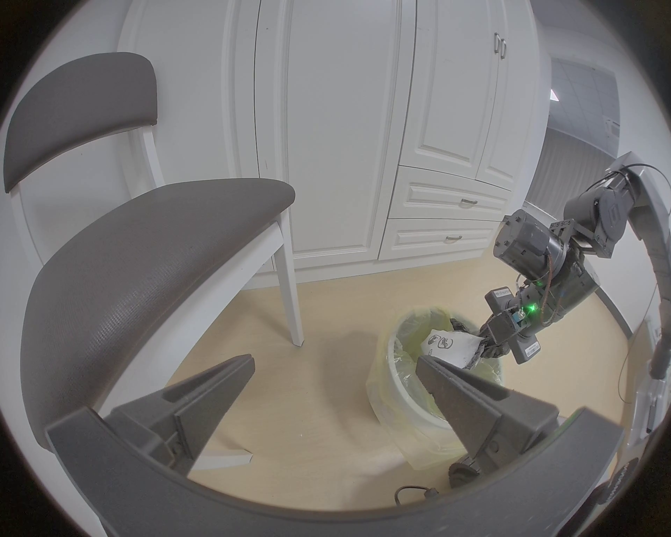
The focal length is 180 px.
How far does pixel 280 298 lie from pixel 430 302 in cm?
58.1

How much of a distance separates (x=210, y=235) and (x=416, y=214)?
66.0 cm

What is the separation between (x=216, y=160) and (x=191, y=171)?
74 millimetres

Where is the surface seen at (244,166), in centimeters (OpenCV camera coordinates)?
(-22.7, -26.0, 38.8)

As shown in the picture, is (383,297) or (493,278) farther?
(493,278)

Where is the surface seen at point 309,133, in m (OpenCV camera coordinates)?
(-0.063, -0.338, 0.380)

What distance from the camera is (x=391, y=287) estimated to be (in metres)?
0.721

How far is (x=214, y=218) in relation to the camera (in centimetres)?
14.5

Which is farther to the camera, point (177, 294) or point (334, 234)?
point (334, 234)

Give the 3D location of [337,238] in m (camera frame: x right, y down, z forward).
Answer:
(0.009, -0.106, 0.611)

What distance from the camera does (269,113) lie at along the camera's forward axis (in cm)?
32.4

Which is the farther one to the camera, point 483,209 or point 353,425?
point 483,209

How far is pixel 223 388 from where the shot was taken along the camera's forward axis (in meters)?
0.061

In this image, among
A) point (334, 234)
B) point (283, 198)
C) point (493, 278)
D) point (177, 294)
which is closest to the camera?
point (177, 294)

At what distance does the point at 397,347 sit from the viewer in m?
0.275

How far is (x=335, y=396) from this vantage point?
0.399m

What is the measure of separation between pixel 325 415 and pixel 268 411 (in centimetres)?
13.9

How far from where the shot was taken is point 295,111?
33.7 cm

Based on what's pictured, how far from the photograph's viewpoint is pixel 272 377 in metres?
0.424

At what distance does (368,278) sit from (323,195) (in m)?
0.399

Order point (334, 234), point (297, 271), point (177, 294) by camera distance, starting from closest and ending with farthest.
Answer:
point (177, 294), point (334, 234), point (297, 271)

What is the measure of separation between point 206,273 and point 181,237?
38 millimetres

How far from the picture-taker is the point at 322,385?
419mm
